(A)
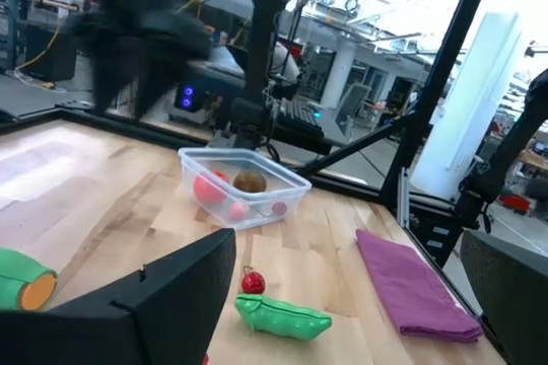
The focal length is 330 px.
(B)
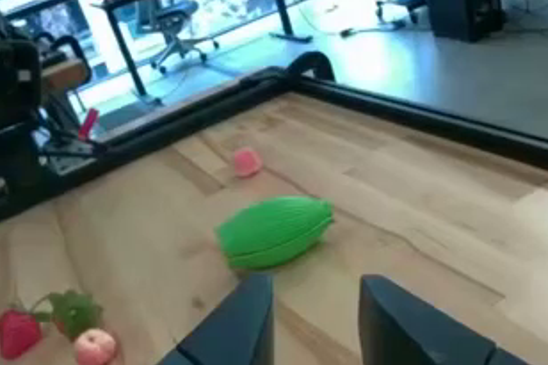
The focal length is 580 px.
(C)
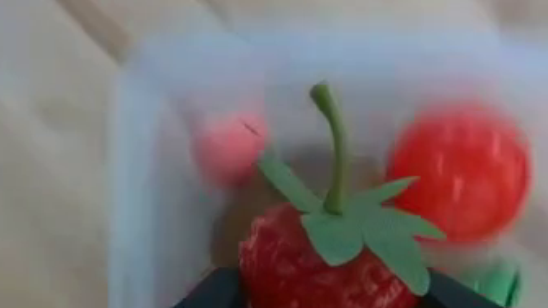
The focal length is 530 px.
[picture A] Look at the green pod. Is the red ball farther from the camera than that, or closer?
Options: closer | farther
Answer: farther
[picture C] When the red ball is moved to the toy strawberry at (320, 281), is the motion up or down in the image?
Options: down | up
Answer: down
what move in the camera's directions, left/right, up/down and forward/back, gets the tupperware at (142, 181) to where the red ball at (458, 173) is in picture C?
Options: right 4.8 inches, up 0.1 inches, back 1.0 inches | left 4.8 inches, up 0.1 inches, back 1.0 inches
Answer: right 4.8 inches, up 0.1 inches, back 1.0 inches
